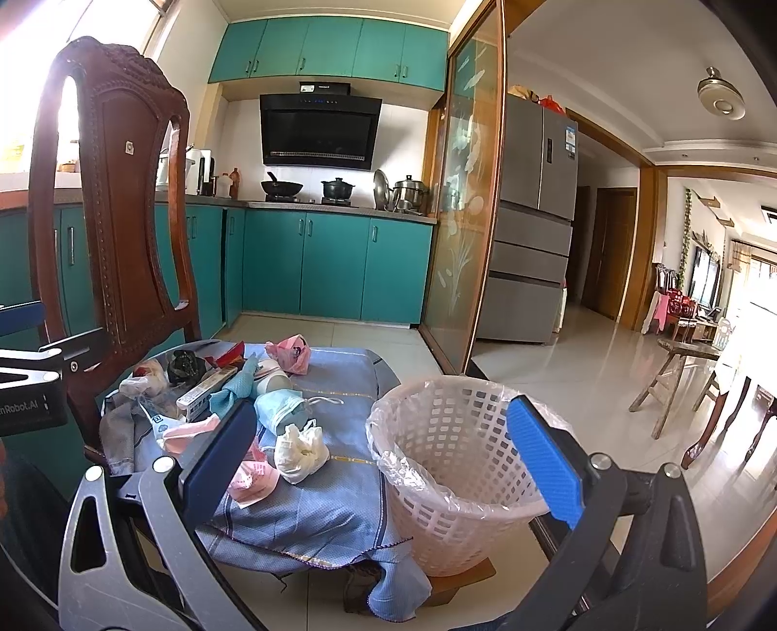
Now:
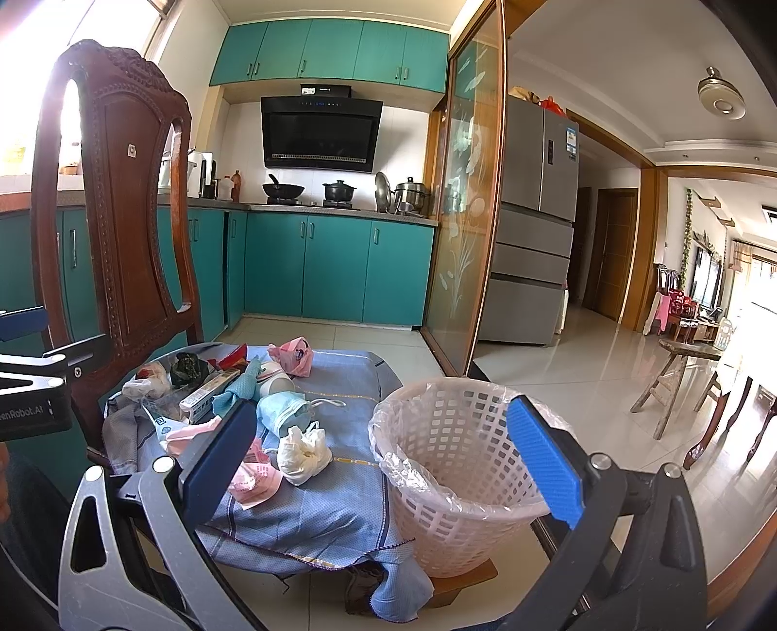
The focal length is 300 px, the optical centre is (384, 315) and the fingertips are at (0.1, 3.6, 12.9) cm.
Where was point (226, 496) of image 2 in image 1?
[225, 495]
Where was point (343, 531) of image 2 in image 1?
[341, 529]
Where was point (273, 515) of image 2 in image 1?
[270, 513]
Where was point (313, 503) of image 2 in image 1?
[310, 501]
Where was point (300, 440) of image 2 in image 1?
[297, 438]
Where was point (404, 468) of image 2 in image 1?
[401, 467]
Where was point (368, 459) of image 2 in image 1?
[365, 457]
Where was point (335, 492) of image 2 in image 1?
[333, 490]
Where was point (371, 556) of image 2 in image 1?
[368, 555]
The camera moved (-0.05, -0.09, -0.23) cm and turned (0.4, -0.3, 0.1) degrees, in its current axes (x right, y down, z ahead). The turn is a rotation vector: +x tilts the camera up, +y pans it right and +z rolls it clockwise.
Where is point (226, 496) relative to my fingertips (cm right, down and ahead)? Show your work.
Same point in image 1: (225, 495)
Lens distortion: too large to triangulate
Estimated depth ≈ 24.6 cm
Right of the camera ≈ -17.1 cm
Down from the camera ≈ 19.6 cm
Offset = (right, down, depth) - fingertips = (-17.1, 19.6, 24.6) - (0.1, 3.6, 12.9) = (-17.2, 16.0, 11.7) cm
Is that point where the fingertips would close? no
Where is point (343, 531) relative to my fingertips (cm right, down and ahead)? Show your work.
Same point in image 1: (341, 529)
Lens distortion: too large to triangulate
Estimated depth ≈ 24.7 cm
Right of the camera ≈ -4.2 cm
Down from the camera ≈ 22.2 cm
Offset = (right, down, depth) - fingertips = (-4.2, 22.2, 24.7) - (0.1, 3.6, 12.9) = (-4.3, 18.6, 11.8) cm
Is that point where the fingertips would close? no
